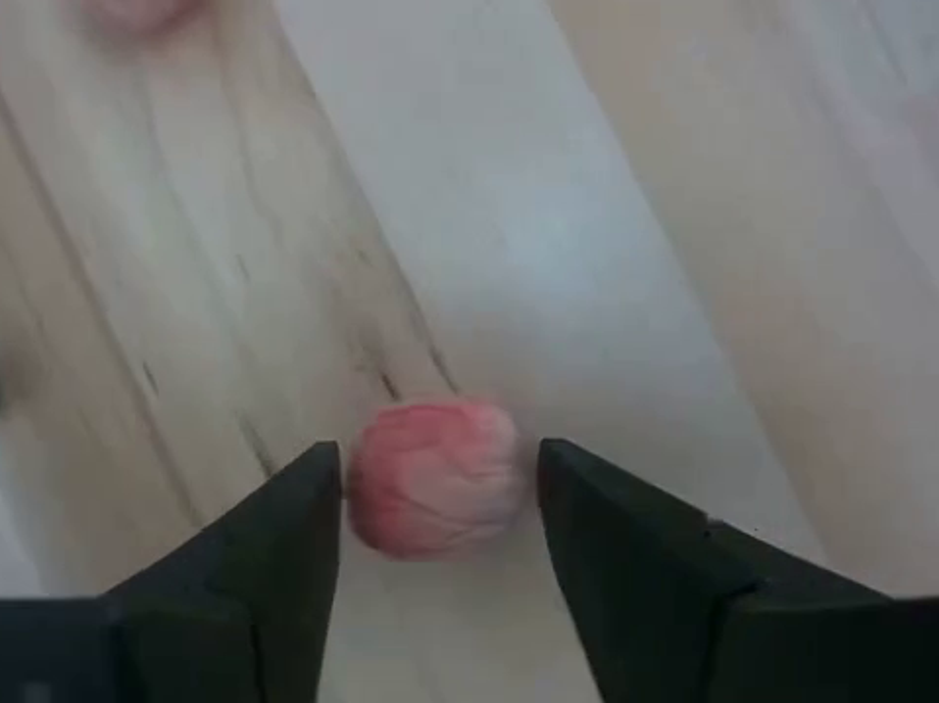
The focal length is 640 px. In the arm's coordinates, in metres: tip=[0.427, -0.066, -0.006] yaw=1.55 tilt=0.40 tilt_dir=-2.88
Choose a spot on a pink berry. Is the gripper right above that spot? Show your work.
Pink berry: at (432, 478)
Where the gripper would land: (442, 463)
Gap right in the picture ≈ -0.001 m
Gap up in the picture ≈ 0.001 m
Picture right, in the arm's axes = (cos(yaw), sin(yaw)) = (cos(1.55), sin(1.55)) = (0.021, 1.000)
Picture up, in the arm's axes = (-sin(yaw), cos(yaw)) = (-1.000, 0.021)
Move = gap right × picture right + gap up × picture up = -0.001 × (0.021, 1.000) + 0.001 × (-1.000, 0.021) = (-0.001, -0.001) m
Target = tip + move = (0.427, -0.066) + (-0.001, -0.001) = (0.426, -0.067) m
Distance to move = √((-0.001)² + (-0.001)²) = 0.001 m
Lined up (within 0.02 m)? 0.001 < 0.02, so yes
